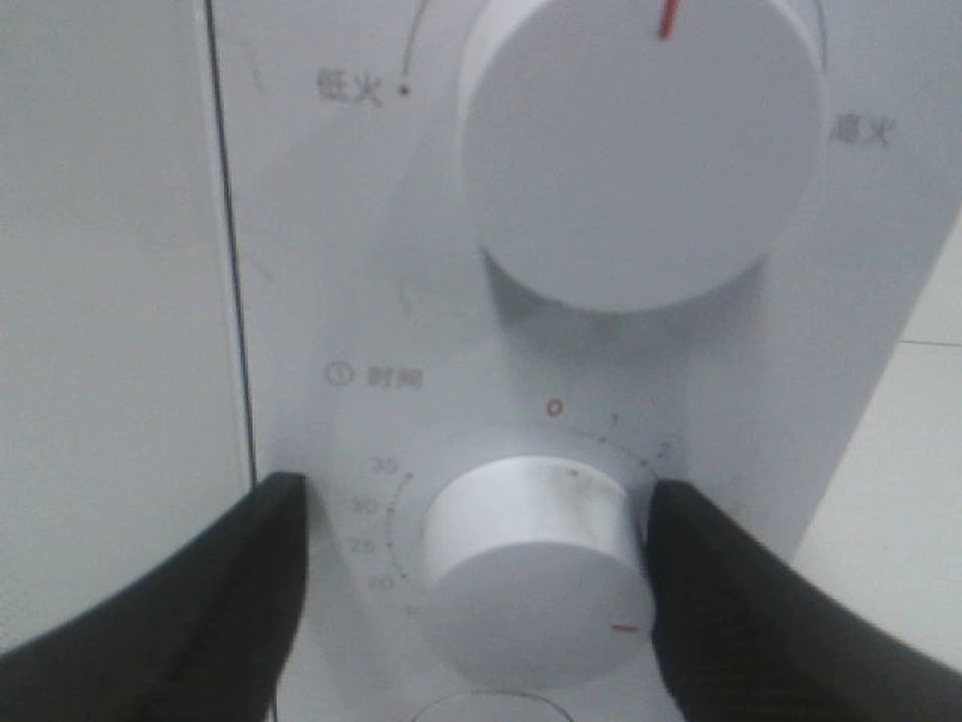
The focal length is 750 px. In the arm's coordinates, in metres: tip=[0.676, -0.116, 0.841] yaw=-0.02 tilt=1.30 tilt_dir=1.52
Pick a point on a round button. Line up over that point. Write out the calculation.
Round button: pixel (636, 164)
Going straight down, the gripper lands at: (482, 528)
Error right in the picture ~ 0.008 m
Error up in the picture ~ -0.007 m, ignoring height (the point only appears above the landing spot because of the viewpoint)
Picture right, in the arm's axes = (cos(yaw), sin(yaw)) = (cos(-0.02), sin(-0.02)) = (1.000, -0.020)
Picture up, in the arm's axes = (-sin(yaw), cos(yaw)) = (0.020, 1.000)
Move = error right * picture right + error up * picture up = 0.008 * (1.000, -0.020) + (-0.007) * (0.020, 1.000) = (0.008, -0.007) m
New position = tip + move = (0.676, -0.116) + (0.008, -0.007) = (0.684, -0.123) m
Length of the move = sqrt(0.008**2 + (-0.007)**2) = 0.011 m
Already lined up (within 0.02 m)? 0.011 < 0.02, so yes
